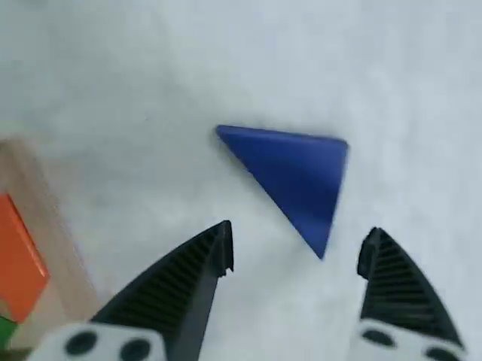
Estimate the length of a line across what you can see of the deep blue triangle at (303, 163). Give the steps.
True size ≈ 3.1 cm
Endpoints: (267, 194), (335, 137)
Apparent size = sqrt((335 - 267)^2 + (194 - 137)^2) = 89 px
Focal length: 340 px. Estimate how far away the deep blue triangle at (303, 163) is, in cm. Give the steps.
Depth = focal length * true size / apparent size = 340 * 3.1 / 89 = 11.8 cm
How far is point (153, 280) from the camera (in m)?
0.094
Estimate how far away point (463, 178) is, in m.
0.126
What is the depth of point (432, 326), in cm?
7.9
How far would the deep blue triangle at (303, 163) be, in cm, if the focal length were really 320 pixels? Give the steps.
Depth = focal length * true size / apparent size = 320 * 3.1 / 89 = 11.1 cm
